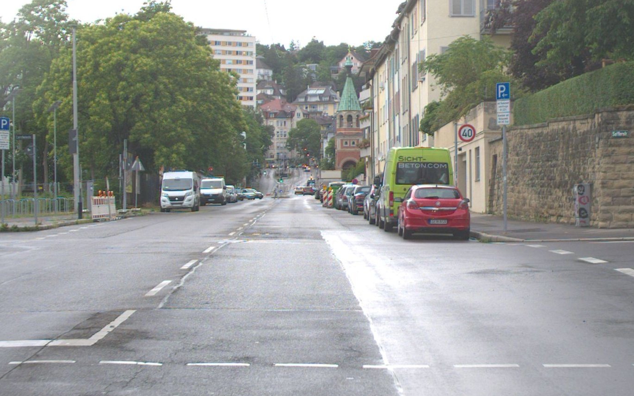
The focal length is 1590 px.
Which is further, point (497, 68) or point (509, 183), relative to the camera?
point (497, 68)

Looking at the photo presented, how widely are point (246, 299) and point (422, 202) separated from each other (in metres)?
21.1

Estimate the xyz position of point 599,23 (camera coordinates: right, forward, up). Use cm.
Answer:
(746, 4194, 458)

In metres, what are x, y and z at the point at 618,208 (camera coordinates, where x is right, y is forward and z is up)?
(7.50, 39.50, -0.26)

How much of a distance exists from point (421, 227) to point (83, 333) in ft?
82.2

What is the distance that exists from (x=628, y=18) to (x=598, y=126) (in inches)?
132

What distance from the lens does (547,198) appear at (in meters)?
50.8

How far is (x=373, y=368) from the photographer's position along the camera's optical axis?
12.8 m

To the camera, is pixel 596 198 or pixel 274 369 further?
pixel 596 198

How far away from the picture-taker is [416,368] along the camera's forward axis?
42.1 feet

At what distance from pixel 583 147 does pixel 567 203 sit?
239 cm

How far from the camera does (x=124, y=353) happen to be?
1362cm

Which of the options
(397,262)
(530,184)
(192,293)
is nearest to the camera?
(192,293)

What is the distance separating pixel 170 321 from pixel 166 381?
465 cm

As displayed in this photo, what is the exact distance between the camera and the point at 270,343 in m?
14.7

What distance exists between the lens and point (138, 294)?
67.3ft

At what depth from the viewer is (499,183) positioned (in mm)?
63410

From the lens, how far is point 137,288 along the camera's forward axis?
21.5 meters

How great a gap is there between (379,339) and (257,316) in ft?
8.03

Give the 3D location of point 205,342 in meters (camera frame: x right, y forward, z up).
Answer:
(-1.01, 14.48, -1.30)

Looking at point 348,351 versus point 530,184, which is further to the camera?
point 530,184

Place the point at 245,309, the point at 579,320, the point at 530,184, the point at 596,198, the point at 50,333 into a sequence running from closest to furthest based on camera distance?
the point at 50,333
the point at 579,320
the point at 245,309
the point at 596,198
the point at 530,184

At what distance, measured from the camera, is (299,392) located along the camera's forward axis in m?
11.3
